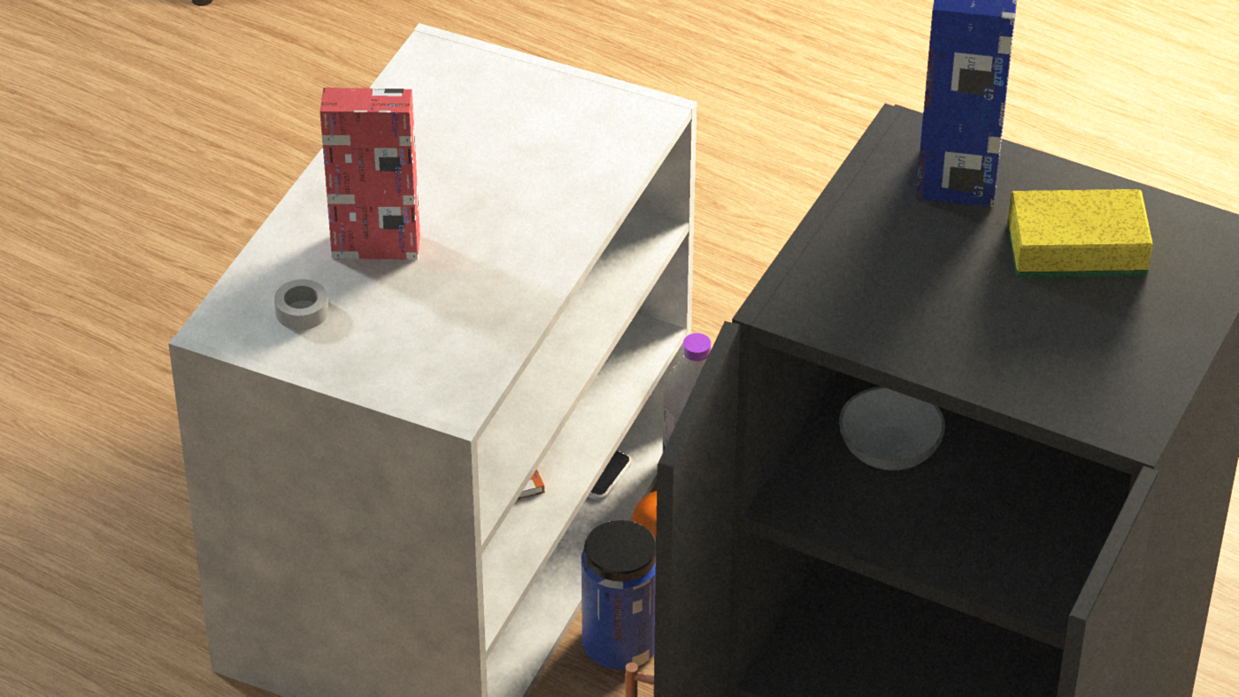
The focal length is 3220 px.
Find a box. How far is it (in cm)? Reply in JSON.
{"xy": [371, 172], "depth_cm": 304.8}
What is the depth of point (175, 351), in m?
3.044
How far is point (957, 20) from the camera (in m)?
2.676
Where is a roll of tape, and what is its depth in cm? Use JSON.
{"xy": [301, 294], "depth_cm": 307.8}
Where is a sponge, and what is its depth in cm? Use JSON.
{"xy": [1079, 233], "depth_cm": 273.2}
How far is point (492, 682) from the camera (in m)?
3.346
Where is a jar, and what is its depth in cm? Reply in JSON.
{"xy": [619, 594], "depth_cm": 328.6}
